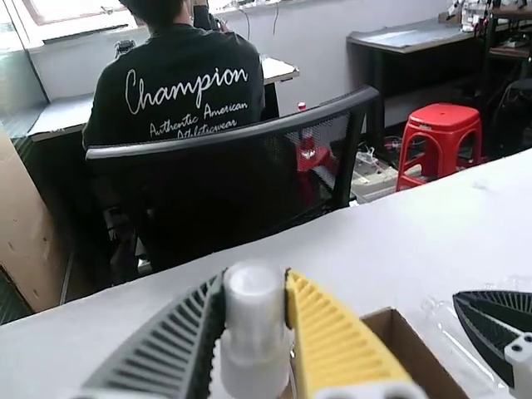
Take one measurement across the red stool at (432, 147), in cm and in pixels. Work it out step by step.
True size ≈ 36.3 cm
Edge pixels: (401, 147), (481, 147)
Apparent size = 481 − 401 = 80 px
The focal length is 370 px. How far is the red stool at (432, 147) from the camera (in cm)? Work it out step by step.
Depth = focal length × true size / apparent size = 370 × 36.3 / 80 = 167.9 cm
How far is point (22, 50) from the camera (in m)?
1.727
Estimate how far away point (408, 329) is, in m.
0.368
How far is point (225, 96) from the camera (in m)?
0.935
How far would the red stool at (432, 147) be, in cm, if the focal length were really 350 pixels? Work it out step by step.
Depth = focal length × true size / apparent size = 350 × 36.3 / 80 = 158.8 cm
